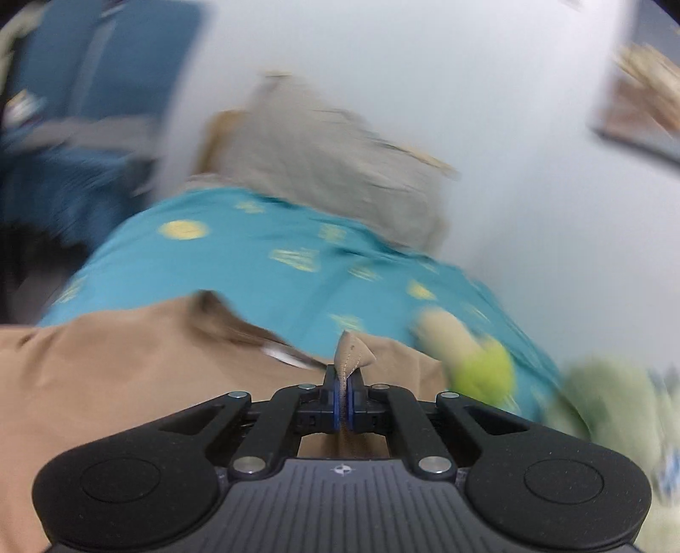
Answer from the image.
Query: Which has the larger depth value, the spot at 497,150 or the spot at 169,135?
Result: spot at 497,150
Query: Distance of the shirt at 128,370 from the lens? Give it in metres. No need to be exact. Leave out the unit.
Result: 0.18
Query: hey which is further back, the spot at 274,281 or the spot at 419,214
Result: spot at 419,214
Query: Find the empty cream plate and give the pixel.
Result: Can't see any empty cream plate.
